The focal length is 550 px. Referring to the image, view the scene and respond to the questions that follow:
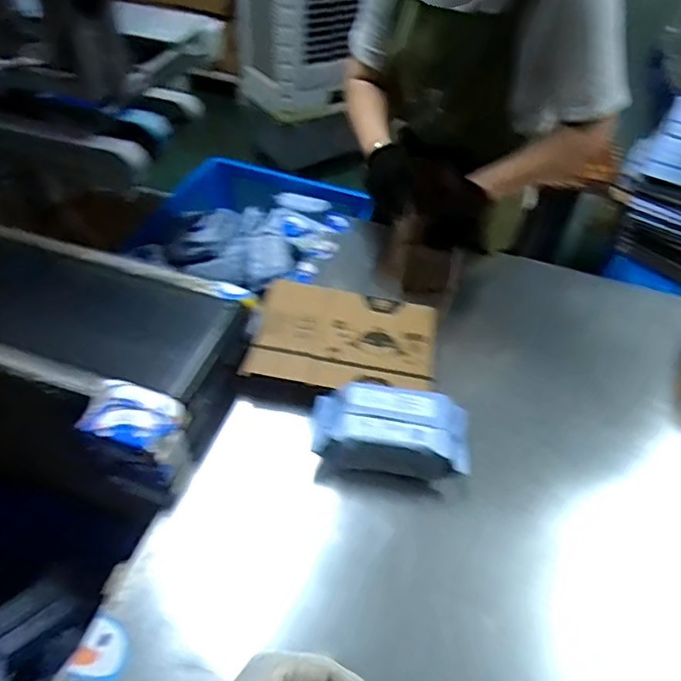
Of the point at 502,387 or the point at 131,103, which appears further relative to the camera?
the point at 502,387

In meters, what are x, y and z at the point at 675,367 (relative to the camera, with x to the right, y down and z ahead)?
(0.628, 0.050, 1.027)

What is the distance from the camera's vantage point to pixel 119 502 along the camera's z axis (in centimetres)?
121.6

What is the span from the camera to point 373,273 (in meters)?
1.114

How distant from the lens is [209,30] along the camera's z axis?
4.175ft

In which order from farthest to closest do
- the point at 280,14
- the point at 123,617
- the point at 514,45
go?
the point at 280,14 > the point at 514,45 > the point at 123,617

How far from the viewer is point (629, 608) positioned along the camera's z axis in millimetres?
1001

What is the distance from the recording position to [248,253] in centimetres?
143.7

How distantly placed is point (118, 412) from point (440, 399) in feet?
1.442

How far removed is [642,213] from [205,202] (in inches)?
50.35

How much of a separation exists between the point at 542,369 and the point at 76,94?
3.571ft

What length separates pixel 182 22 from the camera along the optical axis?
3.832 feet

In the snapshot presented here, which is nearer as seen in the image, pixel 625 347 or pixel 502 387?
pixel 625 347

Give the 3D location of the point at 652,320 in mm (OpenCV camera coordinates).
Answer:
(608, -38, 1068)

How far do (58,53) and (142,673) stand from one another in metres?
0.932

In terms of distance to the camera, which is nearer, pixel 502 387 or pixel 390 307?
pixel 390 307

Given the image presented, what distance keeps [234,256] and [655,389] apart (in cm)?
99.3

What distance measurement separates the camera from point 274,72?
2.152 metres

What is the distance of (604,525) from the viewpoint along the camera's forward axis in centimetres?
107.1

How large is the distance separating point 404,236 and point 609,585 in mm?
760

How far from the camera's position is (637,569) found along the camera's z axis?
1.004m

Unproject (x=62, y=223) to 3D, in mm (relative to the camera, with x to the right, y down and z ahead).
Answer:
(-689, -292, 1362)

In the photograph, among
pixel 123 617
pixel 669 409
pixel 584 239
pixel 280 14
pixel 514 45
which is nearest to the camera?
pixel 123 617
